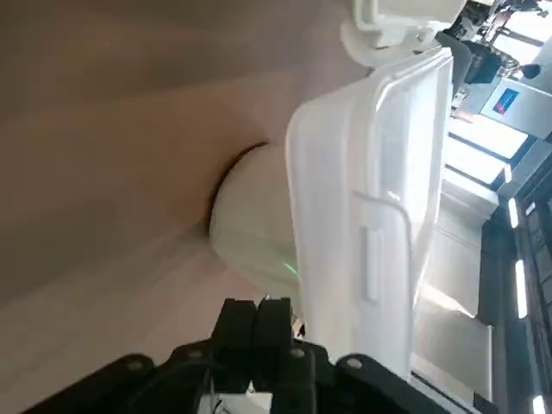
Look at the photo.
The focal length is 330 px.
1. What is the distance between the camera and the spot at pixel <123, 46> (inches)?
Maybe 6.0 in.
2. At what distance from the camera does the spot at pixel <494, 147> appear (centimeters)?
Around 609.3 cm.
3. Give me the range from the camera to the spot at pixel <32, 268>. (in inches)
About 6.8 in.
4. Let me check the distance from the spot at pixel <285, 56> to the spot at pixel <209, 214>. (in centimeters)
The distance is about 15.5 cm.
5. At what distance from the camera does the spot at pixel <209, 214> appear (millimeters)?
Approximately 311 mm.
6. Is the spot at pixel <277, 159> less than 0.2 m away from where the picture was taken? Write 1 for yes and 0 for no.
0
